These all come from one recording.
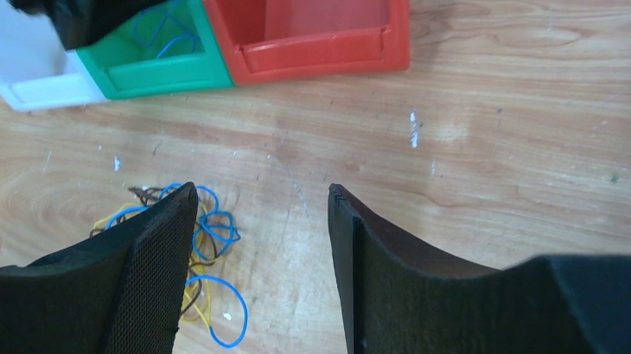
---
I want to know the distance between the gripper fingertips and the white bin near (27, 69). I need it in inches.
13.1 inches.
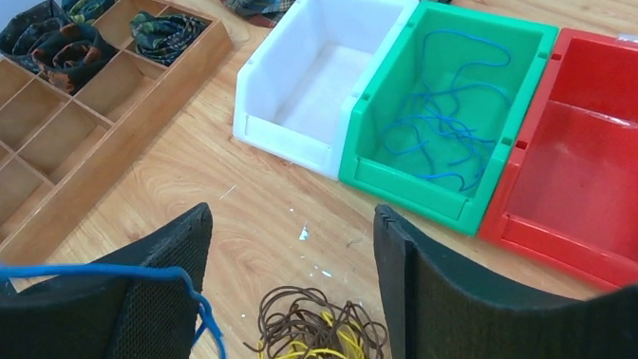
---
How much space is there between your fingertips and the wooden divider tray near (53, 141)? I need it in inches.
16.7 inches.
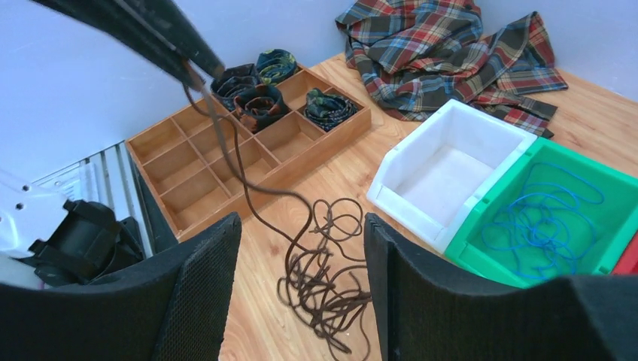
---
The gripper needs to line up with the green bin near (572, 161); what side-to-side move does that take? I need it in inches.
11.7 inches to the right.
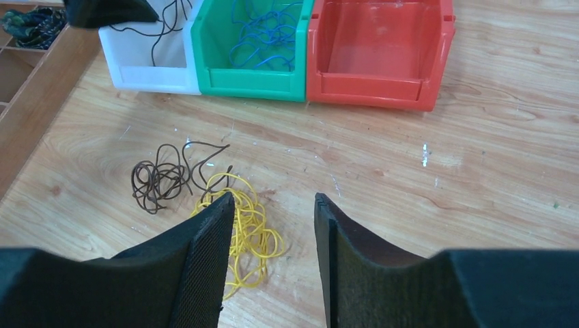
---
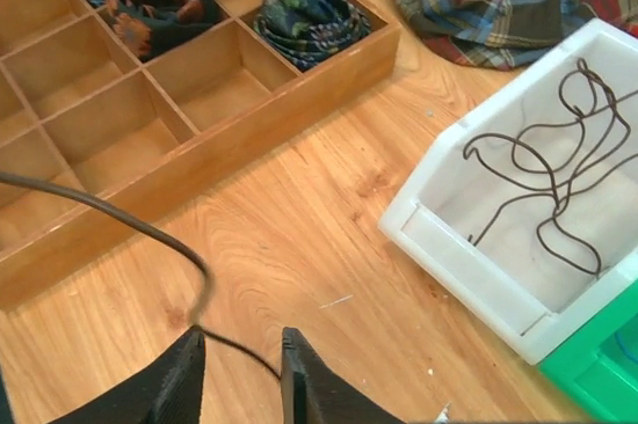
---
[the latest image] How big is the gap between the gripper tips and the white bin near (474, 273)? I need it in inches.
7.1 inches.
